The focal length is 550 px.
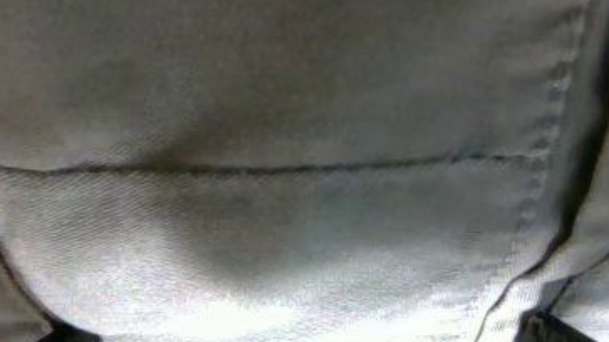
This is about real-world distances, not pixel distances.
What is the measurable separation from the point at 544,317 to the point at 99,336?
7.4cm

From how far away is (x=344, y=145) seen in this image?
73 mm

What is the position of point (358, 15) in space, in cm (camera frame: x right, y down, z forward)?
(0.6, -1.9, 6.5)

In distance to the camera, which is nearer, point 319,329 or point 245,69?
point 245,69

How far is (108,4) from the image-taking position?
6.3 cm

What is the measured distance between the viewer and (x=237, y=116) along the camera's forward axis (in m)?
0.07

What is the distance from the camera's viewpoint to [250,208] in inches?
3.04

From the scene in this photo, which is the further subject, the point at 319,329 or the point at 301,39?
the point at 319,329

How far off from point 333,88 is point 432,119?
0.047 feet

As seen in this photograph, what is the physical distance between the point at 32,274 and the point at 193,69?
4.2cm

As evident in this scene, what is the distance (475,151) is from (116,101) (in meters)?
0.05

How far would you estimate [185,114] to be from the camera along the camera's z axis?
0.07 meters

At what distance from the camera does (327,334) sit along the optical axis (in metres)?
0.09

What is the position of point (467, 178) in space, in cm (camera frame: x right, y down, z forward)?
(2.3, 0.1, 7.7)

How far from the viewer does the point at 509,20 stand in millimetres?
66

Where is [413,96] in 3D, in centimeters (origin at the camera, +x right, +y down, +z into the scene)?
(1.4, -1.0, 7.0)

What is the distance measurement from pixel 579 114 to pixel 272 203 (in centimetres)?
4.4

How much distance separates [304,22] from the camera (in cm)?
6.5

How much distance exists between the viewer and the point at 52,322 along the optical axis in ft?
0.29

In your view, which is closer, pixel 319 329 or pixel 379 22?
pixel 379 22
